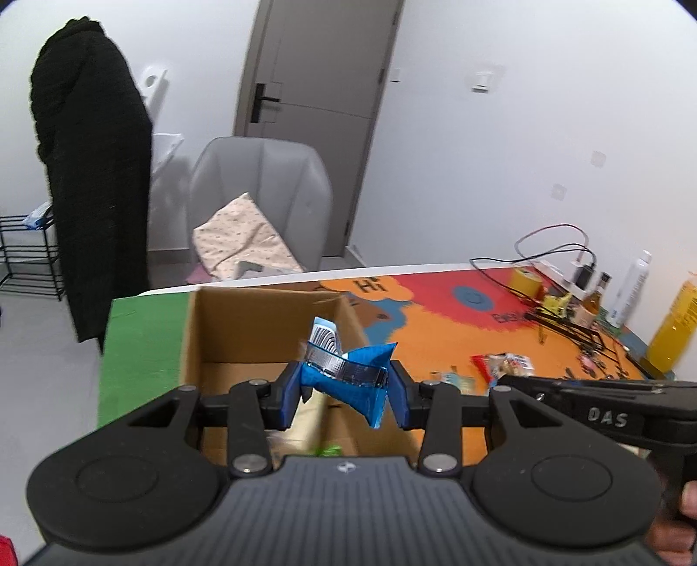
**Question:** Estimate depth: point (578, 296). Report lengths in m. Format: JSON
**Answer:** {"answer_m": 0.791}

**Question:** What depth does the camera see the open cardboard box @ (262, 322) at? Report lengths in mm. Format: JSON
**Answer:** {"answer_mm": 336}

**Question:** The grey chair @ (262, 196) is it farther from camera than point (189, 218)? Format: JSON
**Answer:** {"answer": true}

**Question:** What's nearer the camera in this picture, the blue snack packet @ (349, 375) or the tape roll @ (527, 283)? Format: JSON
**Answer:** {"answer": "blue snack packet"}

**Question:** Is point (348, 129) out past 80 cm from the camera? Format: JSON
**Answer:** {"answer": true}

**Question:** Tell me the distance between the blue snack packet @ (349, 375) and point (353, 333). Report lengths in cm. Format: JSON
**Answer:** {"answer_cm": 16.9}

